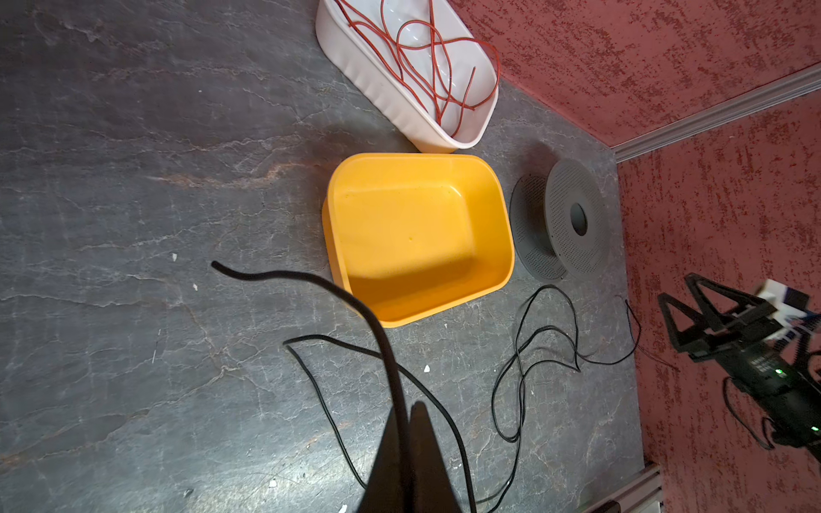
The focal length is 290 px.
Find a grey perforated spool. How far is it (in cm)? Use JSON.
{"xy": [531, 241], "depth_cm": 52.3}
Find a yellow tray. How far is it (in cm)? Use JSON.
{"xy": [414, 212], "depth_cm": 38.7}
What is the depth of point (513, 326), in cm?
46.9
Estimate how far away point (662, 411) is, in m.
0.67
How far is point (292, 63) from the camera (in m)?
0.33
